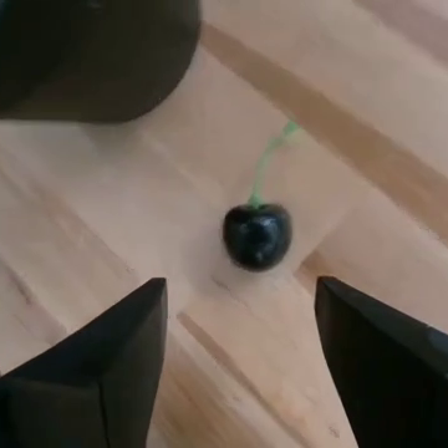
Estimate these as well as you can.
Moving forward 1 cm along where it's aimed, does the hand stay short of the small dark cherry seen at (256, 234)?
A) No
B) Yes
B)
